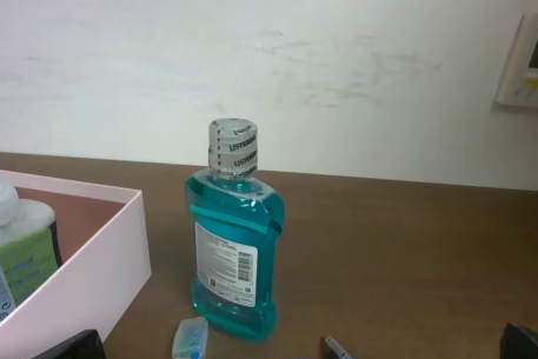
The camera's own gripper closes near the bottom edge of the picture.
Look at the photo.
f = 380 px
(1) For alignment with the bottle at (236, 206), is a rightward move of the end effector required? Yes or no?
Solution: no
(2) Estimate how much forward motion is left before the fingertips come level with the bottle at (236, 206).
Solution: Close to 15.7 cm.
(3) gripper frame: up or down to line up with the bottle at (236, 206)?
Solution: It's down in the gripper's frame.
